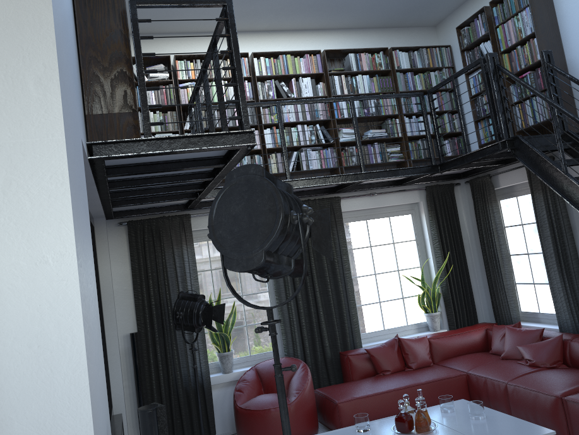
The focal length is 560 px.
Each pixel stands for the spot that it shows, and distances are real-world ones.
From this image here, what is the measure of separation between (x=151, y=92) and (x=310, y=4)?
2.04 m

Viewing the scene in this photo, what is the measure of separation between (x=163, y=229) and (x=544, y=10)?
4.50 meters

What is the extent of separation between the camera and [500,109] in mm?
5124

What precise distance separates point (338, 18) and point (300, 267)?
5.28 meters

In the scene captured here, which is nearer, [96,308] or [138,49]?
[96,308]

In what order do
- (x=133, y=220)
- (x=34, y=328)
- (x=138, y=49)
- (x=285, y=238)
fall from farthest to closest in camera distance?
(x=133, y=220) → (x=138, y=49) → (x=285, y=238) → (x=34, y=328)

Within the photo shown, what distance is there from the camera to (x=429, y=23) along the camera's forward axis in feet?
24.1

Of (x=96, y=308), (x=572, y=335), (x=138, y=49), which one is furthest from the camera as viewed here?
(x=572, y=335)

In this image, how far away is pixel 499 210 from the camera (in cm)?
692

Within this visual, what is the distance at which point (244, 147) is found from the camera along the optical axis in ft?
10.8

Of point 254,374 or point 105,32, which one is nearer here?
point 105,32

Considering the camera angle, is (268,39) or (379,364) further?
(268,39)

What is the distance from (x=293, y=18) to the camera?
6523mm

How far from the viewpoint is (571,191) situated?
455 cm

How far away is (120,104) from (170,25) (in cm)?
346

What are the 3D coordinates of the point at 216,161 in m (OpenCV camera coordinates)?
(-0.51, -0.39, 3.84)

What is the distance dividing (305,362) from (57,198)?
16.8 ft

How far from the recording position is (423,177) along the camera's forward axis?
21.4 ft

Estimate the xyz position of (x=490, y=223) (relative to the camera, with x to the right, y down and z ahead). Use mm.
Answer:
(2401, 69, 6736)

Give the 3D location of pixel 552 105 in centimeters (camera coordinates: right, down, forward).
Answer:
(216, -92, 459)

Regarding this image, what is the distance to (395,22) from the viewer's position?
280 inches

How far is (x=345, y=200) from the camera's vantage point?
683cm

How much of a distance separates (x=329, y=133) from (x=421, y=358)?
275cm
